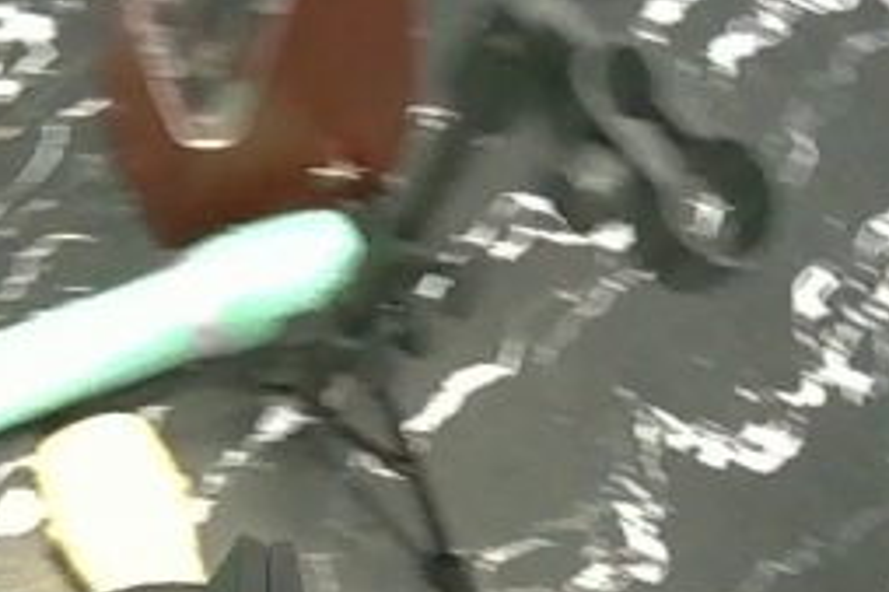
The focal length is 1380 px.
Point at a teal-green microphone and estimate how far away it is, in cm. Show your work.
Location: (225, 299)
Opposite edges: (28, 320), (64, 407)
Size in pixels = sqrt((64 - 28)^2 + (407 - 320)^2) = 94 px
Real size ≈ 3.4 cm
Distance from the camera = focal length * real size / size in pixels = 1380 * 3.4 / 94 = 49.9 cm
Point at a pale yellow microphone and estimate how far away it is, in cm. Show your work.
Location: (113, 492)
Opposite edges: (96, 419), (137, 582)
Size in pixels = sqrt((137 - 96)^2 + (582 - 419)^2) = 168 px
Real size ≈ 5.8 cm
Distance from the camera = focal length * real size / size in pixels = 1380 * 5.8 / 168 = 47.6 cm
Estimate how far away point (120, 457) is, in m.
0.467
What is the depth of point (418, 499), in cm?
52.8
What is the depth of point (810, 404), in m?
0.564
